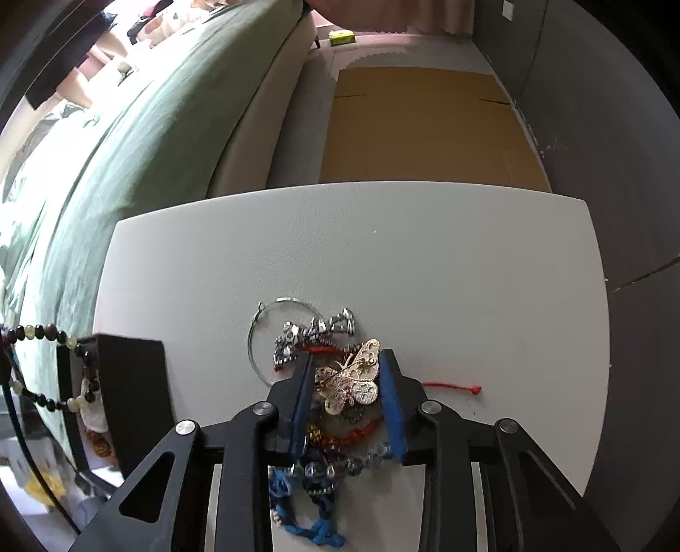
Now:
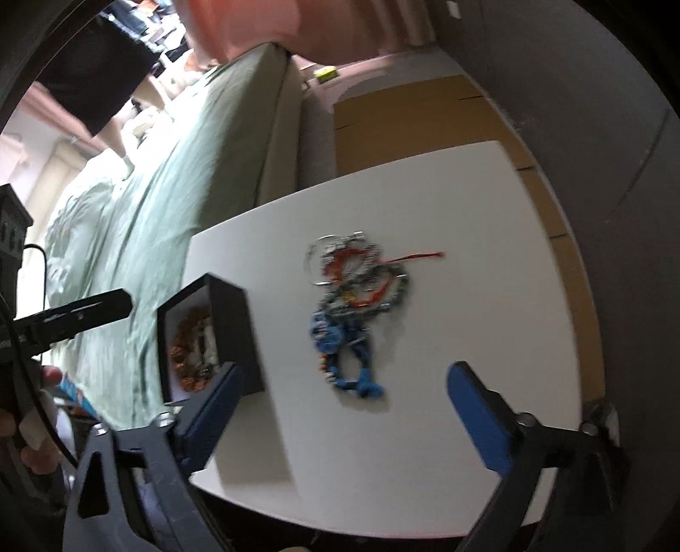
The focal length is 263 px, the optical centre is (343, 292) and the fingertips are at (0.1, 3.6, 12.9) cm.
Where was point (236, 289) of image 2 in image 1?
[149, 344]
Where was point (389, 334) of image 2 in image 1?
[369, 487]
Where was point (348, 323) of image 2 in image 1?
[308, 473]
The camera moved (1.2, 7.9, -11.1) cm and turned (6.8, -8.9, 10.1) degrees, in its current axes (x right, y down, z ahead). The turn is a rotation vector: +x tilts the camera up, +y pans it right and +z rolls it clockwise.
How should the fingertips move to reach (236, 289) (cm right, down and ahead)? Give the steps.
In image 1: (149, 344)
Lens distortion: too large to triangulate
Depth by eye: about 26.0 cm
Right of the camera: about -11.2 cm
Down from the camera: about -0.2 cm
From the fingertips = (right, down, depth) - fingertips = (-11.2, -0.2, 26.0) - (0.1, 3.6, 12.9) = (-11.3, -3.8, 13.1) cm
Between the fingers? no
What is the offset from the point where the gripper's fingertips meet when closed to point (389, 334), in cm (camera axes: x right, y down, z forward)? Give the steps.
In image 1: (369, 487)
Lens distortion: too large to triangulate
Depth by eye: about 20.5 cm
Right of the camera: about 3.7 cm
Down from the camera: about 3.4 cm
From the fingertips = (right, down, depth) - fingertips = (3.7, 3.4, 20.5) - (0.1, 3.6, 12.9) = (3.6, -0.2, 7.6) cm
Between the fingers? no
